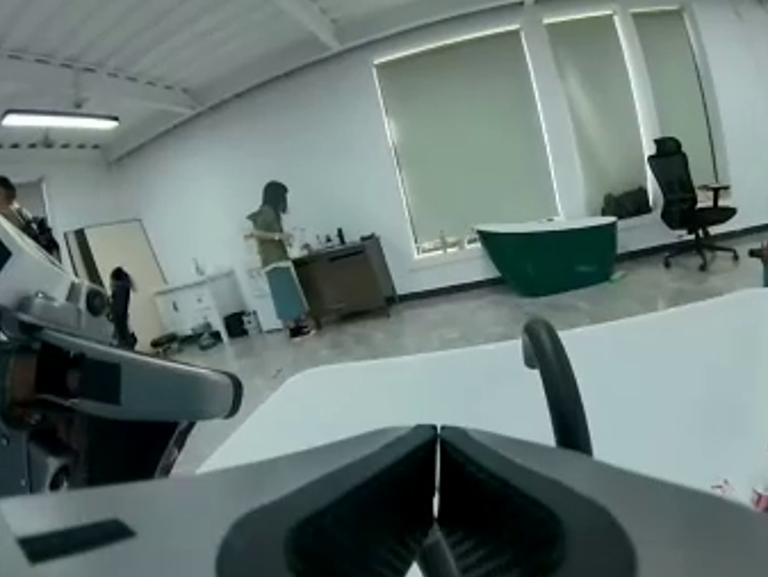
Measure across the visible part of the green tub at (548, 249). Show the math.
Physical size ≈ 108.0 cm
Edges: (492, 262), (615, 254)
Size in pixels = √((615 - 492)² + (262 - 254)²) = 123 px
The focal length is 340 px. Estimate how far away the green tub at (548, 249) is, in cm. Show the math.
Depth = focal length × physical size / size in pixels = 340 × 108.0 / 123 = 298.5 cm
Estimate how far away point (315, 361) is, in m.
2.578
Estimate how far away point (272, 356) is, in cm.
282.1
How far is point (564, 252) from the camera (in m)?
2.741
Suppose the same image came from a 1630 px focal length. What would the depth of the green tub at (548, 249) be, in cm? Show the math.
Depth = focal length × physical size / size in pixels = 1630 × 108.0 / 123 = 1431.2 cm
